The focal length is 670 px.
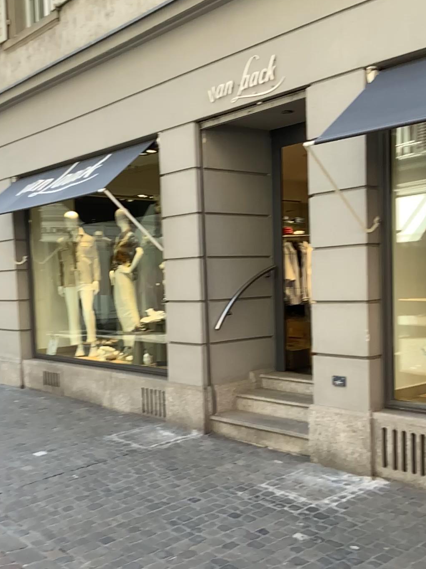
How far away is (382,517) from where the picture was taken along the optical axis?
402 centimetres

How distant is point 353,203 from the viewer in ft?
15.9

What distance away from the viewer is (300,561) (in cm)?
350

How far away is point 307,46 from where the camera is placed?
498 cm

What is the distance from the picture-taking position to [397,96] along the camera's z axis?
4.26 metres

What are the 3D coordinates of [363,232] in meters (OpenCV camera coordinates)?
(1.07, -0.37, 4.82)

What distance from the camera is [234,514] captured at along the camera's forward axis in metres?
4.18

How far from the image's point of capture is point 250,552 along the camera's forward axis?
11.9 ft

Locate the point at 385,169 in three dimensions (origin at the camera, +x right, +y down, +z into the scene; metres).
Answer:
(1.24, -0.82, 4.90)

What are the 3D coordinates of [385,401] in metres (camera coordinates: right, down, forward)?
(1.25, 0.85, 4.84)

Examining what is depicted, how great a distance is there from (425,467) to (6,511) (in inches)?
112

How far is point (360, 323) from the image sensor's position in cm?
484

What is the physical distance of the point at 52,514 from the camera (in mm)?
4298
